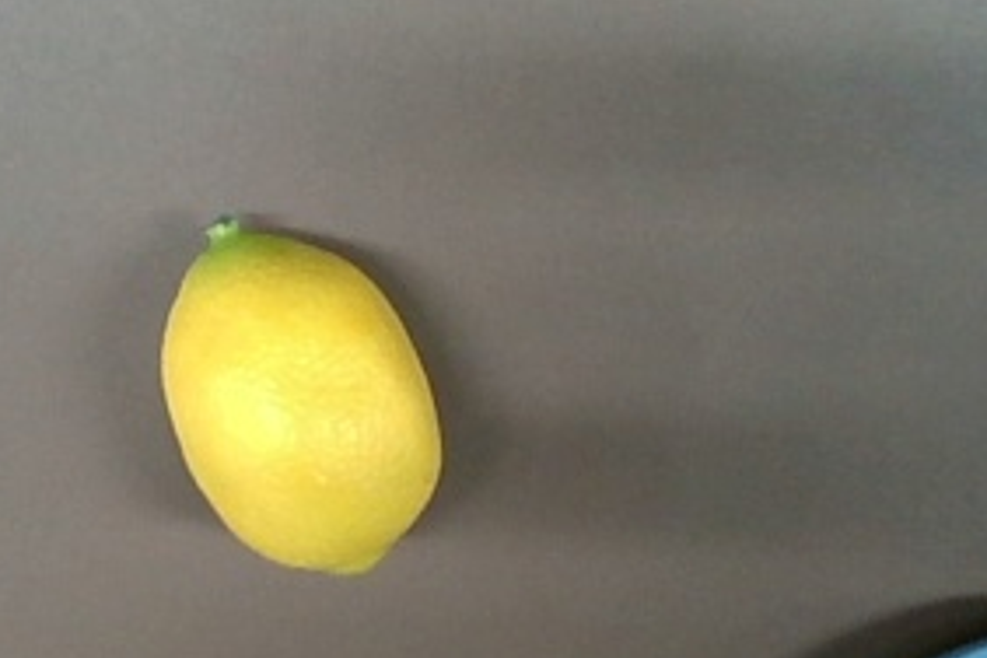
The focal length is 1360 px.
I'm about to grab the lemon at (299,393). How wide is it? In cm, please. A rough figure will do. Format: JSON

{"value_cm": 7}

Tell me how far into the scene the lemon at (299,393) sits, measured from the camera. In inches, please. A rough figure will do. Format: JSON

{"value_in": 12}

